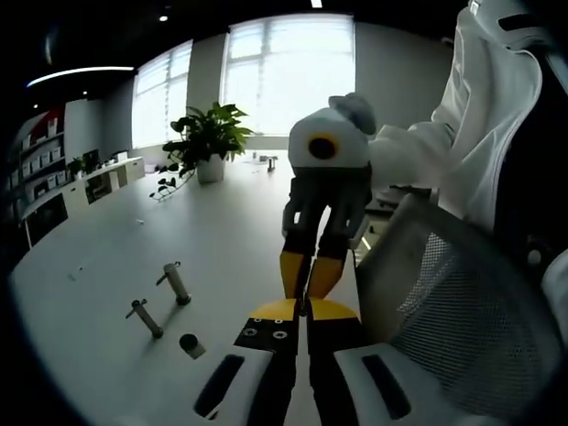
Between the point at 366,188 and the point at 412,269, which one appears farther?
the point at 412,269

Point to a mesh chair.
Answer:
(451, 301)

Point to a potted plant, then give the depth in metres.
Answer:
(208, 138), 0.741 metres

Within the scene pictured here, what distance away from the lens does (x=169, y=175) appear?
1.006m

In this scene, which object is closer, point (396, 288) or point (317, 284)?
point (317, 284)

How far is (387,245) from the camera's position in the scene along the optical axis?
0.270 meters

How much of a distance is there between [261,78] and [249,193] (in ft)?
7.485

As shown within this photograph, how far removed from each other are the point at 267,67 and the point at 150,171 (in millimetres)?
2785

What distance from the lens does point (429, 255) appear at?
0.642 feet

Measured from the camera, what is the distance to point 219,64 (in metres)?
2.092

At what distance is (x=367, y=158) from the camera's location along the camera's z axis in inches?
6.36

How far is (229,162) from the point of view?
1307mm

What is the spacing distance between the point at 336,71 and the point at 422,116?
125.0 centimetres

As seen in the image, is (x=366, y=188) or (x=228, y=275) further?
(x=228, y=275)

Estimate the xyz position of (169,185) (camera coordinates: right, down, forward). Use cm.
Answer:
(-42.4, -10.1, 61.9)

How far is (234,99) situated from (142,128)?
2.310 m

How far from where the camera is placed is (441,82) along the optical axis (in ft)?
4.893

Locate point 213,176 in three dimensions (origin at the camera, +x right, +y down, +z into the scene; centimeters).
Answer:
(-31.7, -16.4, 82.6)

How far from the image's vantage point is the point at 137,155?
3158mm
